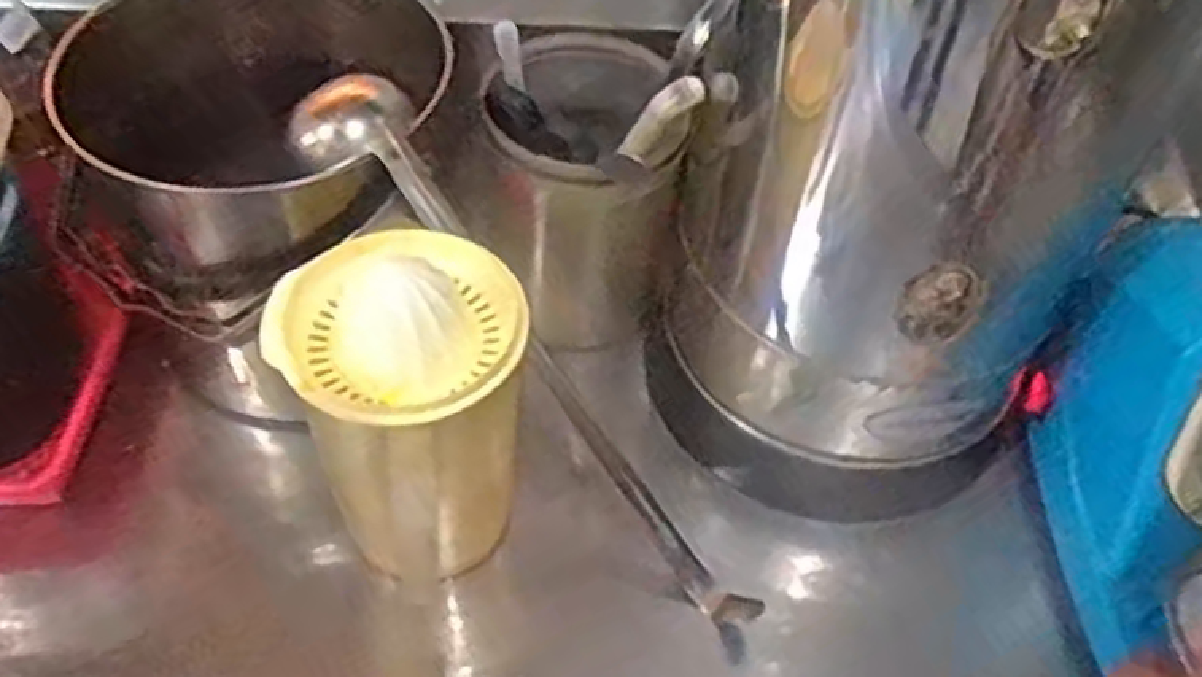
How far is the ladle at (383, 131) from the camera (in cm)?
56.6
